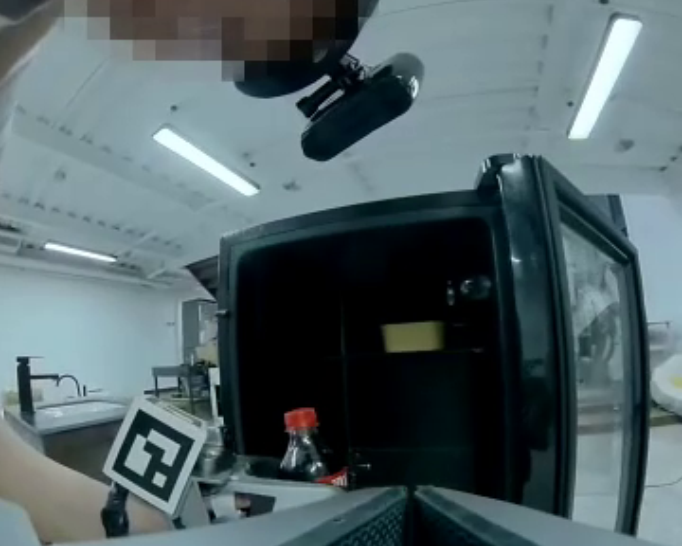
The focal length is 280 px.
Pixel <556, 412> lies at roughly 17.3 centimetres from the camera.
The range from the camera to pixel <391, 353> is 44.3 centimetres.
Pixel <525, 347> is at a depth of 20.8 centimetres.
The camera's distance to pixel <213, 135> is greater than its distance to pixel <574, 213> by 255.8 centimetres.
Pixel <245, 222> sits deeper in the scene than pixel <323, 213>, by 431.4 centimetres.
